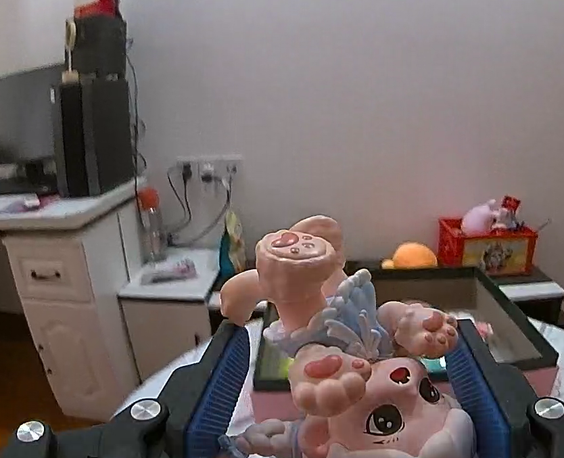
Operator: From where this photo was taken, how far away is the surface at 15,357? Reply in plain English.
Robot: About 1.54 m from the camera.
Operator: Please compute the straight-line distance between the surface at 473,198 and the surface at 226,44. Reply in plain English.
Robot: About 1.07 m.
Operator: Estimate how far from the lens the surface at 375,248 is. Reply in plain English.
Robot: It's roughly 1.52 m from the lens.
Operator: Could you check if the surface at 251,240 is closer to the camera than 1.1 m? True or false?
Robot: False
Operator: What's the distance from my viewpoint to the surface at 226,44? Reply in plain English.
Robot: About 1.35 m from the camera.
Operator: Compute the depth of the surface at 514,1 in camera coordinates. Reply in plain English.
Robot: It's roughly 1.22 m from the lens.
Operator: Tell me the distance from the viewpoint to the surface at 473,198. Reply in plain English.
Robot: Maybe 1.45 m.
